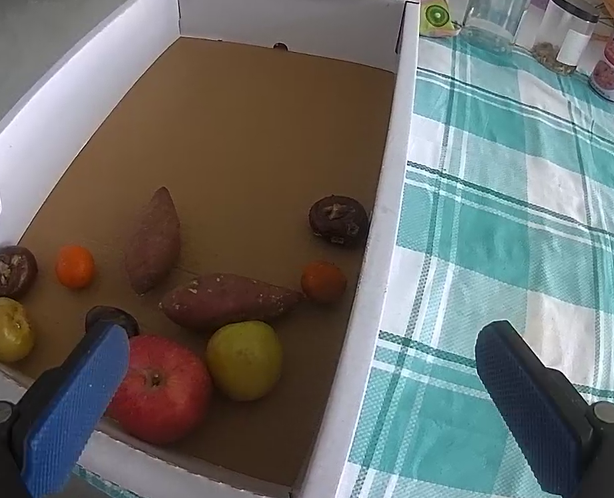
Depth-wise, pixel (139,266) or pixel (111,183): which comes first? Pixel (139,266).
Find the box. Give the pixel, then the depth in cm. (240,120), 40 cm
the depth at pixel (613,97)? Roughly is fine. 48 cm.
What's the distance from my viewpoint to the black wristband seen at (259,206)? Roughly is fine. Not in this picture.
